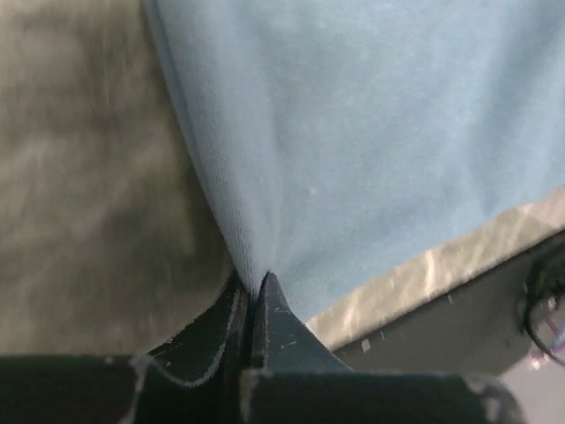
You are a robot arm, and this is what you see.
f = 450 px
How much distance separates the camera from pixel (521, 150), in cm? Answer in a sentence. Pixel (521, 150) sits 25.1 cm from the camera.
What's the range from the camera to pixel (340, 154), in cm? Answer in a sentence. The z-distance from the camera to pixel (340, 154) is 17.8 cm.
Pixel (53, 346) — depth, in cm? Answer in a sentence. Along the camera's viewing axis, pixel (53, 346) is 13.1 cm out.
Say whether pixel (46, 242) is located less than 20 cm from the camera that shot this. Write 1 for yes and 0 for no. 1
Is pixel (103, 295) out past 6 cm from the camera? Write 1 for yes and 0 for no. 1
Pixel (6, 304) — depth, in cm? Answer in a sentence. From the viewpoint of this photo, pixel (6, 304) is 11.9 cm away.
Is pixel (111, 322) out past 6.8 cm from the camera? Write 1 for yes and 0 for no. 1
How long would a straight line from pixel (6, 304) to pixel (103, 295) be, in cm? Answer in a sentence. In the real scene, pixel (6, 304) and pixel (103, 295) are separated by 2.6 cm, point to point.
